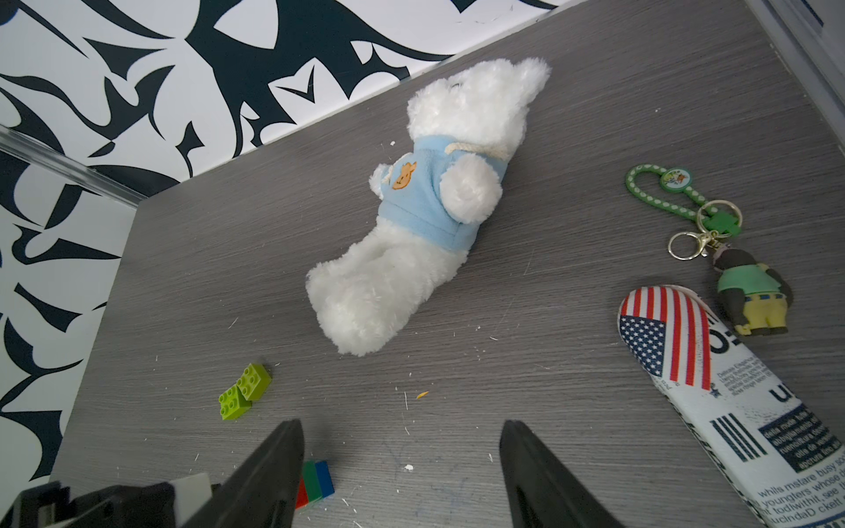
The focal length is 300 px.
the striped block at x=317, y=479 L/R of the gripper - left
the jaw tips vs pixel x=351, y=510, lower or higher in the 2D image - higher
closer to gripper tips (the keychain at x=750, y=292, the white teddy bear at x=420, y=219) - the white teddy bear
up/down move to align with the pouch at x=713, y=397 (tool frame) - 7cm down
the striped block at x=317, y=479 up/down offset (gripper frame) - 24cm down
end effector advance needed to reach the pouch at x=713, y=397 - 8cm
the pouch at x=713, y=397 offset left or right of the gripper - 20cm right
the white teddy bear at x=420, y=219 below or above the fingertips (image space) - above
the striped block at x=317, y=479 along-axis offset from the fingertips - 12cm
